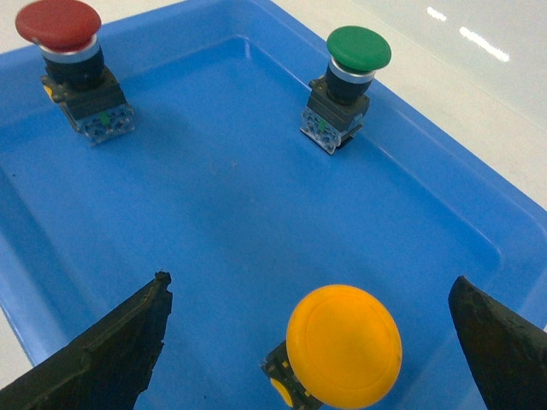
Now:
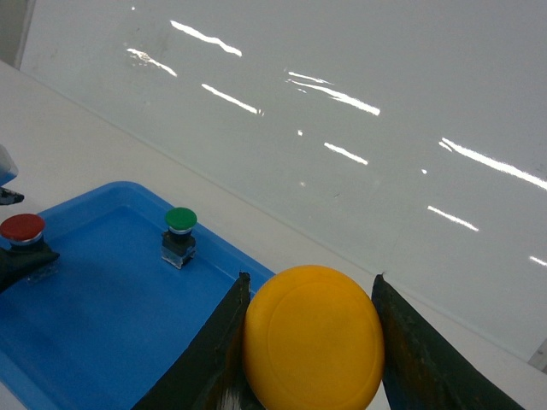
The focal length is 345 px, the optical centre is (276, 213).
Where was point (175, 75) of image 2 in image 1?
out of view
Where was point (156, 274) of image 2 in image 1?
[291, 157]
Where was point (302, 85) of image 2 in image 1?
out of view
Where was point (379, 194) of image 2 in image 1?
out of view
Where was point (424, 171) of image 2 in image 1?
out of view
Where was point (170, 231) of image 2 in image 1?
[332, 73]
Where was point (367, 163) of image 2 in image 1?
out of view
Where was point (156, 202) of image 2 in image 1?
[296, 31]
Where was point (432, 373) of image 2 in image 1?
on the gripper
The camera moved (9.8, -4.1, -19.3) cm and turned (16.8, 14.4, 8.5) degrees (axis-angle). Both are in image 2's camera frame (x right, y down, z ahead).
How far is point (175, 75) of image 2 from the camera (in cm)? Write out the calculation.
In image 1: out of view, so can't triangulate
Estimated depth ≈ 64.1 cm
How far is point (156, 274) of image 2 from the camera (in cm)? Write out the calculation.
In image 1: (291, 157)
Lens distortion: small
Without the rotation = (291, 157) rotated by (-16.8, -14.4, -8.5) degrees = (202, 264)
Shift in x = 202 − 156 = 46 px
Pixels from centre = 202 − 276 = -74 px
Depth = (focal length × move right − pixels from centre × move ahead) / shift = (345 × 9.8 − (-74) × (-19.3)) / 46 = (3381 − 1428.2) / 46 = 1952.8 / 46 = 42.5 cm
